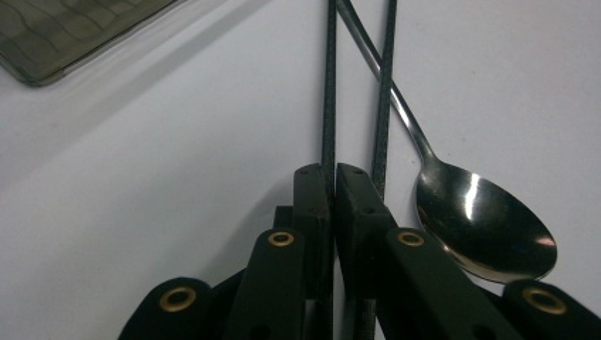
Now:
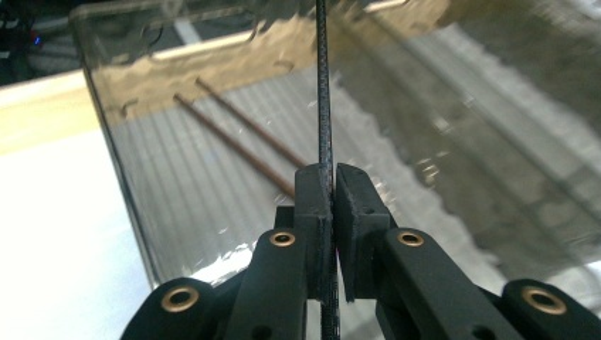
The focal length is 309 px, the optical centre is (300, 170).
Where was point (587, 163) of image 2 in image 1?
out of view
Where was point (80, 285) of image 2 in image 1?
out of view
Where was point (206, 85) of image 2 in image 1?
out of view
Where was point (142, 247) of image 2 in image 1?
out of view
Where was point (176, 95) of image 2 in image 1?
out of view
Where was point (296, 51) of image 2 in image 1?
out of view
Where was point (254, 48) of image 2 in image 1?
out of view
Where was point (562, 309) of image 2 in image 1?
on the gripper
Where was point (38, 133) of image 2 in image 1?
out of view
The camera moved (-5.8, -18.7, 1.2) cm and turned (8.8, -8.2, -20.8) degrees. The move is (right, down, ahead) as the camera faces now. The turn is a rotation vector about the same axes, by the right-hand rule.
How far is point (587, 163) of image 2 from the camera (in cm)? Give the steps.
Match in image 1: out of view, so can't triangulate
Estimated depth ≈ 26.3 cm
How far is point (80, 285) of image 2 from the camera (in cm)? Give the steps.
Match in image 1: out of view, so can't triangulate
Estimated depth ≈ 17.1 cm
